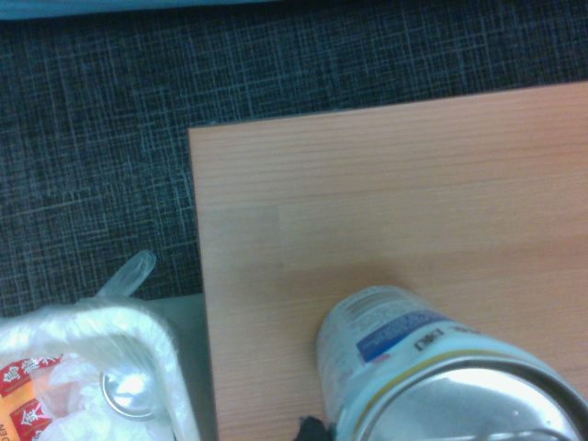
**Question:** What is the distance between the camera and the can near <432, 368>?
**Answer:** 13.7 cm

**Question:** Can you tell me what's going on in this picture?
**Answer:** A camera looks down at a light metal can on a wooden tabletop, with a plastic-lined bin beside it and dark woven-looking flooring around.

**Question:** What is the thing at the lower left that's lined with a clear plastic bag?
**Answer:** A trash bin

**Question:** I'd like the distance from the camera to pixel <559, 265>.
**Answer:** 25.0 cm

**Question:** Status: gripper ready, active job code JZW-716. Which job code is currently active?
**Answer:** JZW-716

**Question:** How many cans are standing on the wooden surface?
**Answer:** One

**Question:** What's the z-distance of pixel <497, 132> from the camera?
**Answer:** 25.0 cm

